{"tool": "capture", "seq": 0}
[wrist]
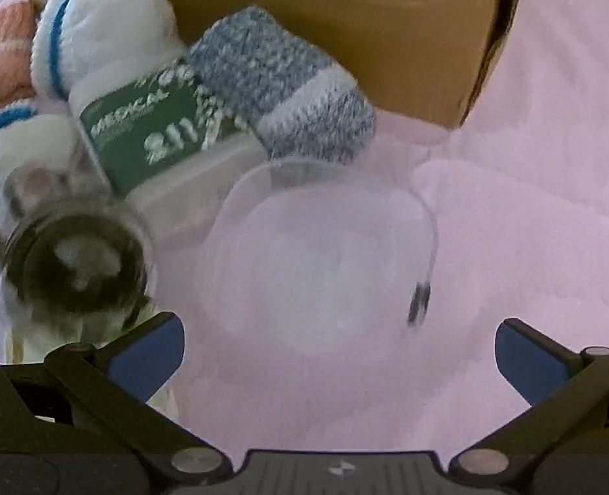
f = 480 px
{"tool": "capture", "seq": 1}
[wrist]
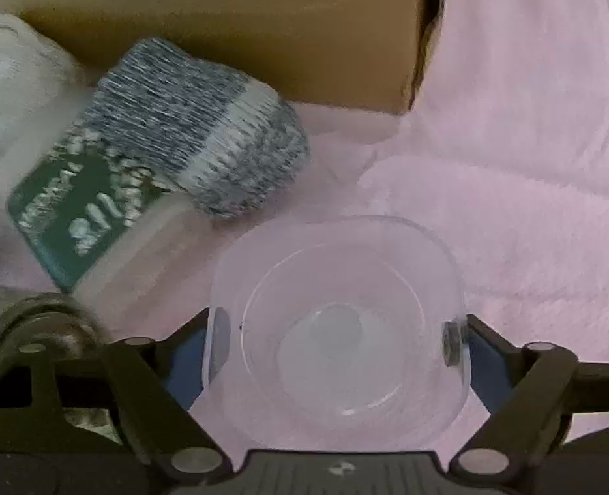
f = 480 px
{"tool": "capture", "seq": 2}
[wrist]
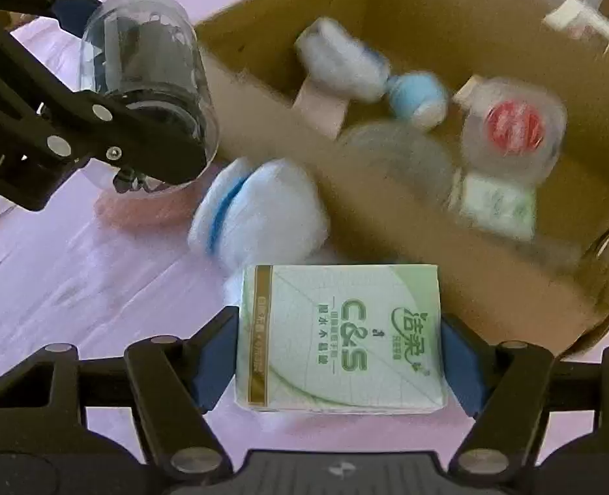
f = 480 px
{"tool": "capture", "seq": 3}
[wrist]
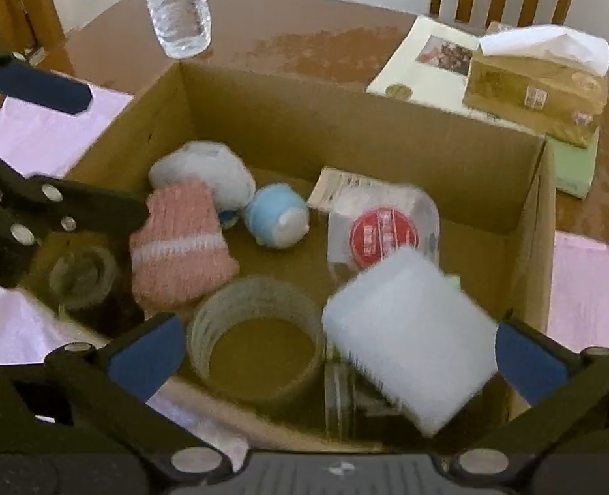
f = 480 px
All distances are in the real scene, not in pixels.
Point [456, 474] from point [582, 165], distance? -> approx. 42.1 cm
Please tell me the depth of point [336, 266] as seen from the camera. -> approx. 32.1 cm
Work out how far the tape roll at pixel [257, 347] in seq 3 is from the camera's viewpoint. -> approx. 32.6 cm
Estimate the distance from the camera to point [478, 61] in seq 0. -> approx. 19.0 cm
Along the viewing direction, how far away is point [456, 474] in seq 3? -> approx. 5.6 cm
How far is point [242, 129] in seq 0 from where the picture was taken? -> approx. 18.2 cm
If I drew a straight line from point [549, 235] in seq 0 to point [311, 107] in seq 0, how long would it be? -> approx. 11.9 cm
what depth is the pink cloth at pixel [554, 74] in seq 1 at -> approx. 20.1 cm
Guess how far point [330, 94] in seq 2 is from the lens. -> approx. 36.4 cm
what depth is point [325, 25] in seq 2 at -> approx. 33.8 cm
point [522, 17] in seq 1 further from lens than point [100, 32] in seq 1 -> yes
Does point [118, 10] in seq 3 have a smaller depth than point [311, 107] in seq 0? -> no
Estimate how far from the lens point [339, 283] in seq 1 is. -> approx. 14.5 cm
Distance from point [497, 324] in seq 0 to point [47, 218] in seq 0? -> approx. 16.5 cm
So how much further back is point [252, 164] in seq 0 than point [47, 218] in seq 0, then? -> approx. 5.0 cm
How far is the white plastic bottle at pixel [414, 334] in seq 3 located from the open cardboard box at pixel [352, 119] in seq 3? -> approx. 17.4 cm
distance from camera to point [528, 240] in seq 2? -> approx. 30.9 cm
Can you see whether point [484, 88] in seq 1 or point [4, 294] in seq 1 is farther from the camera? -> point [484, 88] in seq 1
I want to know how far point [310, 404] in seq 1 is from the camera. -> approx. 13.8 cm
